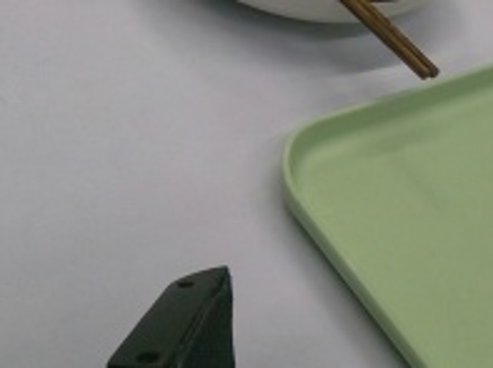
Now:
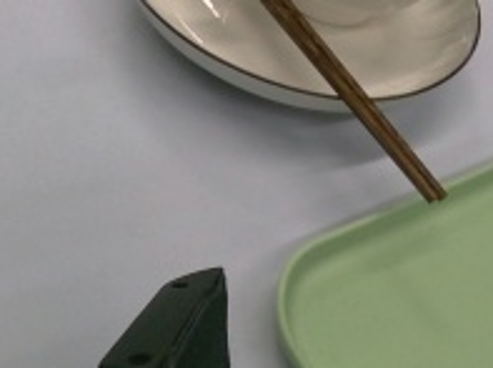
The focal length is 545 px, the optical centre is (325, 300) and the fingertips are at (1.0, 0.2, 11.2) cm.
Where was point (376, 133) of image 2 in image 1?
[369, 22]
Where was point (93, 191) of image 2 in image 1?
[105, 85]
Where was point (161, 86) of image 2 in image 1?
[167, 6]
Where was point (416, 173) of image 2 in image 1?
[408, 53]
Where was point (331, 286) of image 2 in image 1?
[335, 164]
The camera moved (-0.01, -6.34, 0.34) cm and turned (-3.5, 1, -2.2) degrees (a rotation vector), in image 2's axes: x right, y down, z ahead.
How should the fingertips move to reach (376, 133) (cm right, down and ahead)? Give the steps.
In image 1: (369, 22)
Lens distortion: small
Corrected for the turn = (369, 22) rotated by (3.5, -1, 2.2) degrees = (372, -19)
Parallax in y = -19 - 133 = -152 px
Pixels from centre = -19 - 300 = -319 px
Depth = (focal length * move down - pixels from centre * move ahead) / parallax = (545 * (-6.34) - (-319) * 0.34) / (-152) = (-3455.3 - (-108.46)) / (-152) = -3346.84 / (-152) = 22.0 cm
Right of the camera = (x - centre x) * depth / focal length = (376 - 325) * 22.0 / 545 = 2.1 cm
Down from the camera = (y - centre y) * depth / focal length = (133 - 300) * 22.0 / 545 = -6.7 cm
From the fingertips = (right, down, depth) - fingertips = (2.1, -6.7, 22.0) - (1.0, 0.2, 11.2) = (1.1, -6.9, 10.8) cm
Between the fingers? no
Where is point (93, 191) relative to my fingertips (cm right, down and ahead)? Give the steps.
In image 1: (105, 85)
Lens distortion: small
Corrected for the turn = (105, 85) rotated by (3.5, -1, 2.2) degrees = (97, 35)
Parallax in y = 35 - 191 = -156 px
Pixels from centre = 35 - 300 = -265 px
Depth = (focal length * move down - pixels from centre * move ahead) / parallax = (545 * (-6.34) - (-265) * 0.34) / (-156) = (-3455.3 - (-90.1)) / (-156) = -3365.2 / (-156) = 21.6 cm
Right of the camera = (x - centre x) * depth / focal length = (93 - 325) * 21.6 / 545 = -9.2 cm
Down from the camera = (y - centre y) * depth / focal length = (191 - 300) * 21.6 / 545 = -4.3 cm
From the fingertips = (right, down, depth) - fingertips = (-9.2, -4.3, 21.6) - (1.0, 0.2, 11.2) = (-10.2, -4.5, 10.4) cm
Between the fingers? no
